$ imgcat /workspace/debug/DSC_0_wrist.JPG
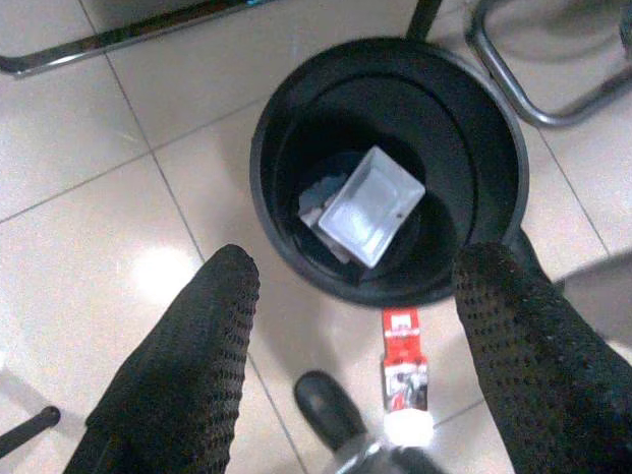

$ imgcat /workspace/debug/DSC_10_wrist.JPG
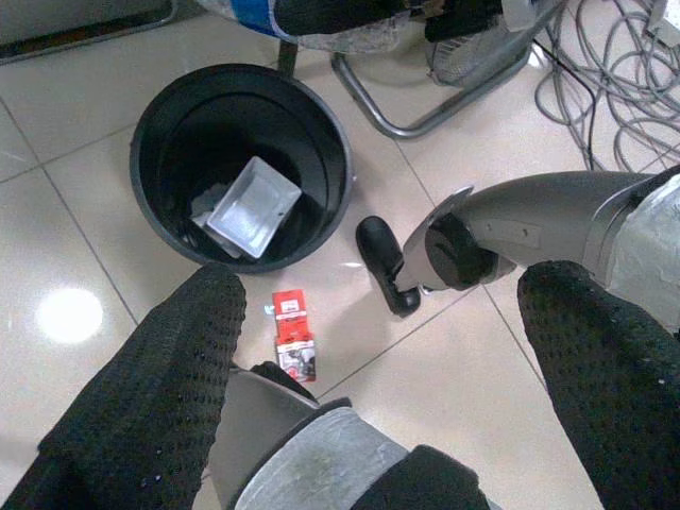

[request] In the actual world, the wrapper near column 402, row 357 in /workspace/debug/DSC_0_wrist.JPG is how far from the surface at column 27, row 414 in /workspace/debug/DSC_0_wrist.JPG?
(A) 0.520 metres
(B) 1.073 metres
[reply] (A) 0.520 metres
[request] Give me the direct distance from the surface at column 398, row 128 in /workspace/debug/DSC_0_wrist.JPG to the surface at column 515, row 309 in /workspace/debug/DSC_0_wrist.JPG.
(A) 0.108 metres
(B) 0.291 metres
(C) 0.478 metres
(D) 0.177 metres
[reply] (C) 0.478 metres
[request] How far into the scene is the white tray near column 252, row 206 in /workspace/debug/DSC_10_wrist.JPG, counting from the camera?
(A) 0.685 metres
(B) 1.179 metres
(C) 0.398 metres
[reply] (A) 0.685 metres
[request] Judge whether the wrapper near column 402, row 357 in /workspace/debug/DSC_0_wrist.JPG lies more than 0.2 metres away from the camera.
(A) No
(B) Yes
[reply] (B) Yes
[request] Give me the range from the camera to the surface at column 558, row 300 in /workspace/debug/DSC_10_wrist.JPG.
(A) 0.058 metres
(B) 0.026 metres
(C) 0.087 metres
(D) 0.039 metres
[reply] (C) 0.087 metres
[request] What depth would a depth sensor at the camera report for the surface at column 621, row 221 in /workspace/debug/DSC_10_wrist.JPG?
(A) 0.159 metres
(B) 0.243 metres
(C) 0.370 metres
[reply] (B) 0.243 metres
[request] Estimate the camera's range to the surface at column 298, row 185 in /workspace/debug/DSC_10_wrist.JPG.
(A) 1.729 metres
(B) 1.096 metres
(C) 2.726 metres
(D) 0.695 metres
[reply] (D) 0.695 metres
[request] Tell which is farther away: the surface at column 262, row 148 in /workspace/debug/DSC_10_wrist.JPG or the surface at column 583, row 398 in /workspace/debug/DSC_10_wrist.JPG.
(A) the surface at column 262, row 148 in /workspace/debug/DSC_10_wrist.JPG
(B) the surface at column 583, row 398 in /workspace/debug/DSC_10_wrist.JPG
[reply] (A) the surface at column 262, row 148 in /workspace/debug/DSC_10_wrist.JPG
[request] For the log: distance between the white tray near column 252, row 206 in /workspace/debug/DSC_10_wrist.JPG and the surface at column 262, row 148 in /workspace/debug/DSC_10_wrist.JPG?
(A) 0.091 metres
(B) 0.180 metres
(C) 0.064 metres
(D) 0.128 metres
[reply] (A) 0.091 metres
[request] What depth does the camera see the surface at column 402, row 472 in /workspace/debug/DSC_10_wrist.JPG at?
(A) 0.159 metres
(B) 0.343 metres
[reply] (A) 0.159 metres
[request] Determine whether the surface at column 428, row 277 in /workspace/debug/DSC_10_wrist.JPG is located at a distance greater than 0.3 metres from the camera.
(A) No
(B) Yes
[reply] (B) Yes
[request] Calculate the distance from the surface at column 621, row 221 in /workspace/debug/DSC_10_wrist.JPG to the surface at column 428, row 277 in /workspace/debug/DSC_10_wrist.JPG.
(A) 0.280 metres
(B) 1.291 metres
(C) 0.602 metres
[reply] (A) 0.280 metres
